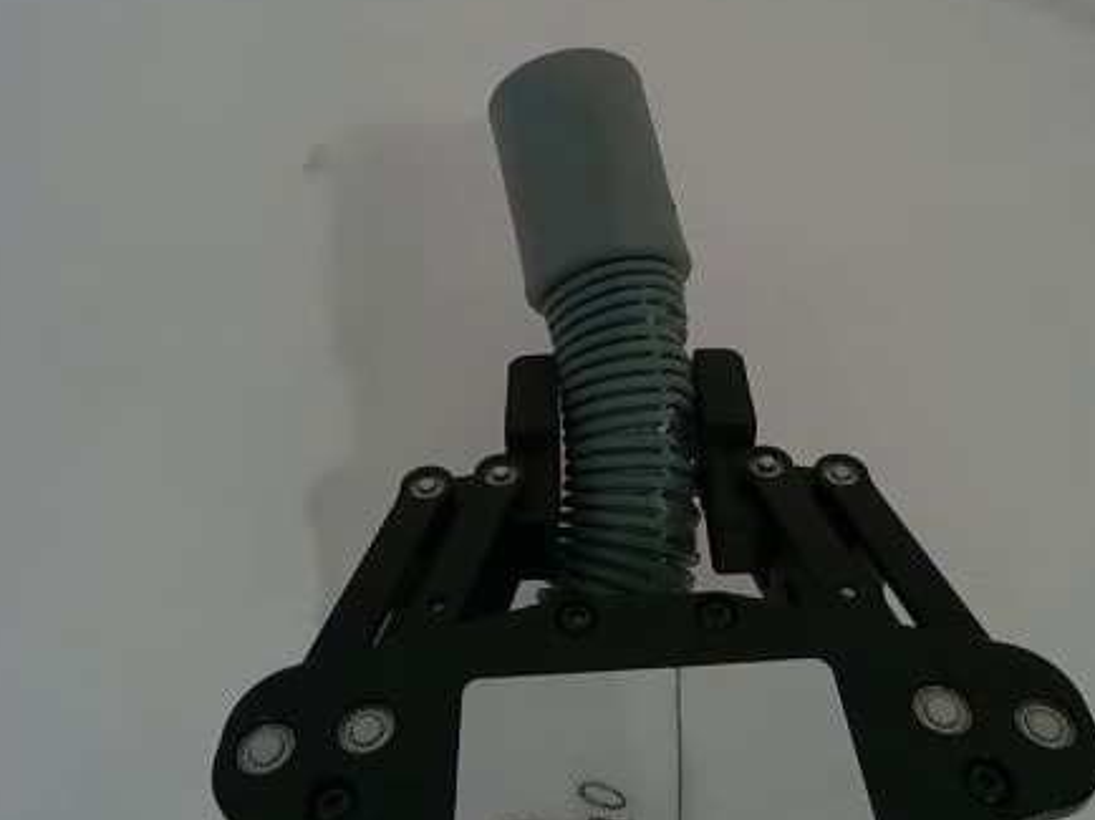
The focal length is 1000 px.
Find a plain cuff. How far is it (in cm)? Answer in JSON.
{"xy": [586, 182], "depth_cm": 17.5}
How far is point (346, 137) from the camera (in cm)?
25.2
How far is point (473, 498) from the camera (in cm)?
14.8
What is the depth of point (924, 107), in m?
0.283
